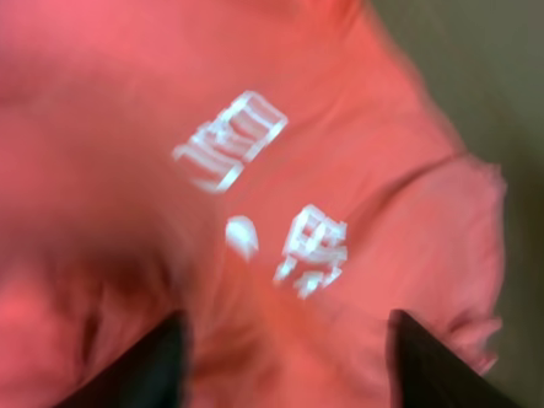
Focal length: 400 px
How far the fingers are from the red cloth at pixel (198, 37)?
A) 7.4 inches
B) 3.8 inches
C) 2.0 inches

A

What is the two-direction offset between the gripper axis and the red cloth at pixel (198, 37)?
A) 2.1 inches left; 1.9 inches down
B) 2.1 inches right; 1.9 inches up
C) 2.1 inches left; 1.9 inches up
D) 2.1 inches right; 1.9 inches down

C

